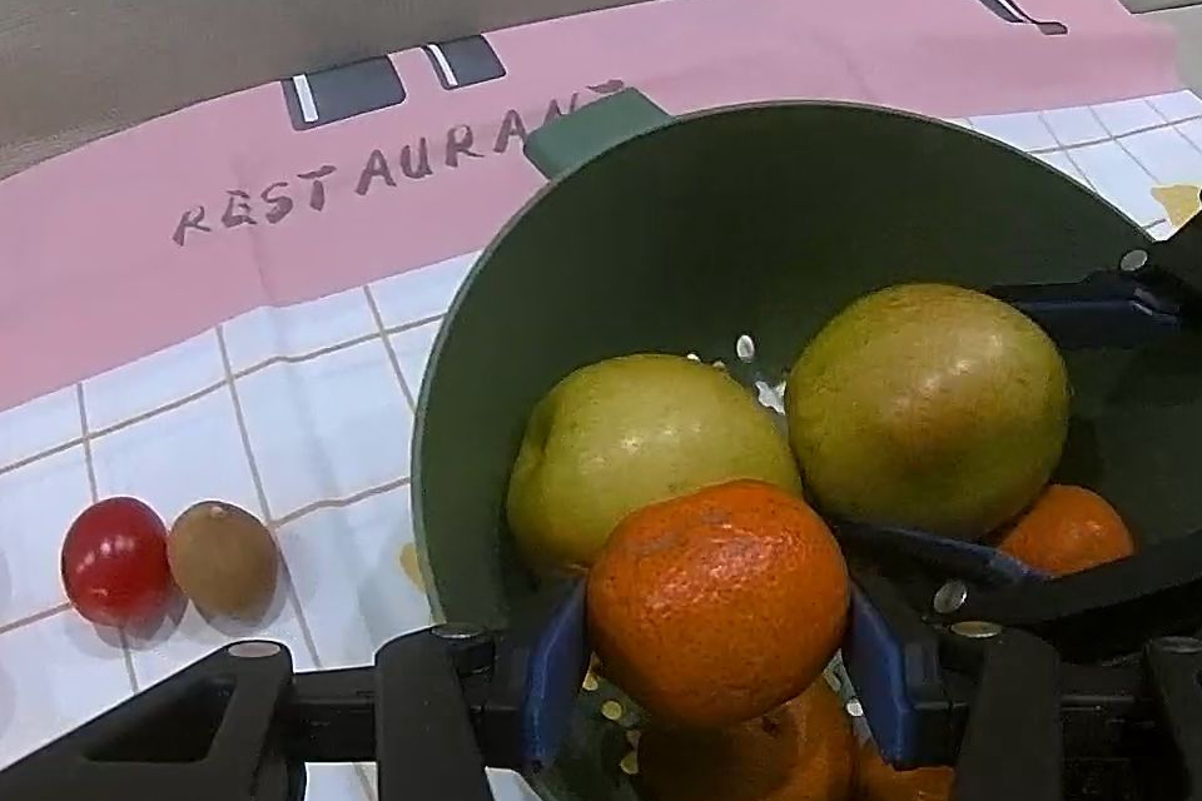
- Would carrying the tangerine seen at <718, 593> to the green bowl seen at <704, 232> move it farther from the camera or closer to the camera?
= farther
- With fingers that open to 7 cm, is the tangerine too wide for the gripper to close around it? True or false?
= false
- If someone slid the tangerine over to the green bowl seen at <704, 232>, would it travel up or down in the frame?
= up
